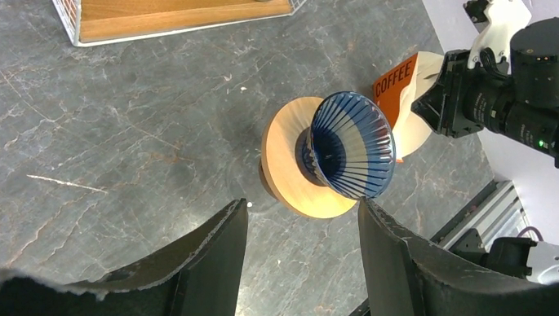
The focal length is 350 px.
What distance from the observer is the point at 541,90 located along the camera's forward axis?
27.9 cm

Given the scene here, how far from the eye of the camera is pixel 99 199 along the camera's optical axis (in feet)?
1.227

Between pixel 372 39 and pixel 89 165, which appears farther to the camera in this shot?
pixel 372 39

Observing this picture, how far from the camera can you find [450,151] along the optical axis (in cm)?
68.8

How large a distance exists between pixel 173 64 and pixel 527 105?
389 mm

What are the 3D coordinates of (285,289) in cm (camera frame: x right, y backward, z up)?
(0.8, -45.4, -17.1)

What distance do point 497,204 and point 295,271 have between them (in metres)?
0.529

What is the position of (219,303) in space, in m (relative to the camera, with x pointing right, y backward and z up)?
(-0.017, -0.103, -0.042)

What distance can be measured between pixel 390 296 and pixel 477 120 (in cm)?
34.9

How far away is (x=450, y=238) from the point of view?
634mm

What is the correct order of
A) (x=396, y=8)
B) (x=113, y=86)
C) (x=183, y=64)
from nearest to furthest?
(x=113, y=86) → (x=183, y=64) → (x=396, y=8)

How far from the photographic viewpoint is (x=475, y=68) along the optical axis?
0.366 metres

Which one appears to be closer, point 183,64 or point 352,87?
point 183,64

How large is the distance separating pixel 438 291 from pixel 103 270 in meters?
0.375

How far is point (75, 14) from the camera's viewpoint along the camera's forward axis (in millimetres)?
347

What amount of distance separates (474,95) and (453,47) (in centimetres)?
45.3

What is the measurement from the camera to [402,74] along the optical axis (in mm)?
515

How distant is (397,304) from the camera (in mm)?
87

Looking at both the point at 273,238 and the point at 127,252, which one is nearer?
the point at 127,252

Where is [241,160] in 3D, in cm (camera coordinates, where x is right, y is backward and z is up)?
(-4.8, -46.0, -0.3)

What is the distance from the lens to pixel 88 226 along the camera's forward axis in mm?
365

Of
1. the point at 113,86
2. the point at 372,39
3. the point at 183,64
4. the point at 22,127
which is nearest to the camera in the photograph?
the point at 22,127
